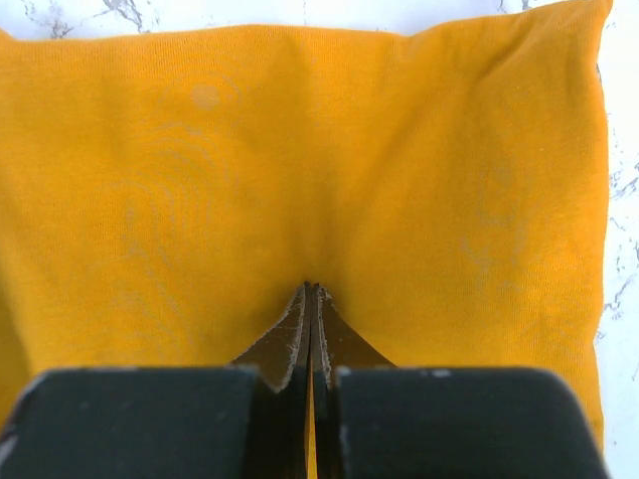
The estimated distance from the surface at (493, 84) to the surface at (622, 266) is 96 millimeters.
The estimated distance from the surface at (207, 146) to the surface at (67, 187) is 48 millimeters.
The estimated distance from the surface at (277, 344) to the surface at (314, 279) is 57 millimeters.
From where the picture was taken, the surface at (344, 66) is about 136 millimeters away.
Measured from the camera, the surface at (493, 84) is 135 millimeters away.
From the look of it, the surface at (207, 146) is 136 millimeters from the camera.
The surface at (314, 279) sits 146 millimeters from the camera.
Between the surface at (277, 344) and the surface at (67, 187), the object deeper in the scene is the surface at (67, 187).
